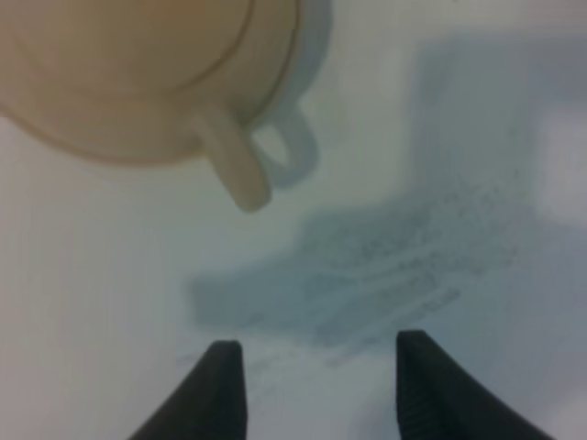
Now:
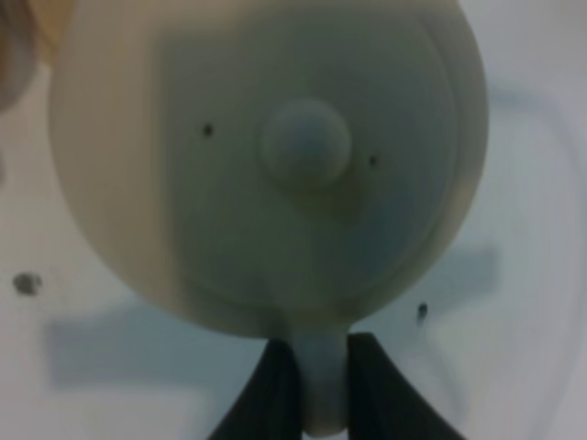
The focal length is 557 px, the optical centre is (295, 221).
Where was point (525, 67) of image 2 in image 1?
out of view
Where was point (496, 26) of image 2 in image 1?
out of view
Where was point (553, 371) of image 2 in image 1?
out of view
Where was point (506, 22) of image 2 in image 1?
out of view
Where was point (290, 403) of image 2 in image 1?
on the gripper
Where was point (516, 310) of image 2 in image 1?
out of view
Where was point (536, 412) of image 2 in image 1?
out of view
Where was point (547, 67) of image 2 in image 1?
out of view
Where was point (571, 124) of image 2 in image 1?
out of view
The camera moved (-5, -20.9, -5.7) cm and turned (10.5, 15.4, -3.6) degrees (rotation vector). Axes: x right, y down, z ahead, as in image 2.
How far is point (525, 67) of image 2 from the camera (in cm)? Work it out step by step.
In image 1: out of view, so can't triangulate
Depth by eye ≈ 26.3 cm
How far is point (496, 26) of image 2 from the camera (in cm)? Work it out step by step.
In image 1: out of view, so can't triangulate
Depth by eye ≈ 25.2 cm
